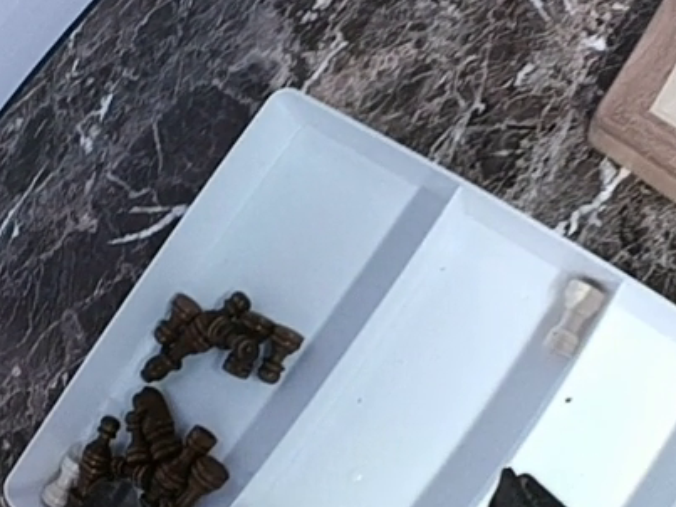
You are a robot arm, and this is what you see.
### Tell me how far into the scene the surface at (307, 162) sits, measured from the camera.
29.6 cm

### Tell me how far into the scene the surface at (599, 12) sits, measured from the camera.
28.0 cm

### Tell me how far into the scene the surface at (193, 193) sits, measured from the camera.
31.5 cm

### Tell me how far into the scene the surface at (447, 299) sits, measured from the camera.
26.1 cm

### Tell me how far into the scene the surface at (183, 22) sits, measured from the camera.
35.4 cm

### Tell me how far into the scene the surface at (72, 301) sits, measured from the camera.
31.8 cm

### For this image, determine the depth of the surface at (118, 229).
32.2 cm

